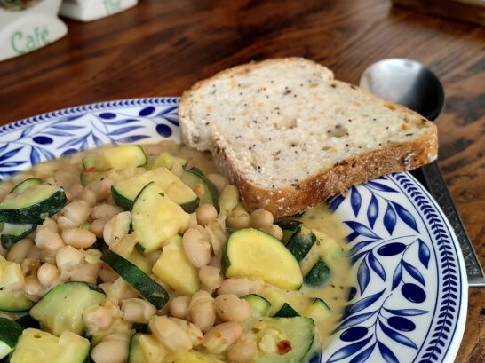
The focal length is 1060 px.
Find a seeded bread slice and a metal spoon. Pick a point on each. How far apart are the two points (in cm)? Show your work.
Seeded bread slice: at (298, 132), depth ~ 54.1 cm
Metal spoon: at (428, 106), depth ~ 58.0 cm
Offset across the image ~ 7.7 cm
Depth offset = 58.0 - 54.1 = 3.9 cm
Distance = sqrt(offset across the image**2 + depth offset**2) = sqrt(7.7**2 + 3.9**2) = 8.6 cm
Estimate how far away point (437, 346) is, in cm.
39.6
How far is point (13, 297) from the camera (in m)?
0.429
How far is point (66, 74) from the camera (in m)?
0.641
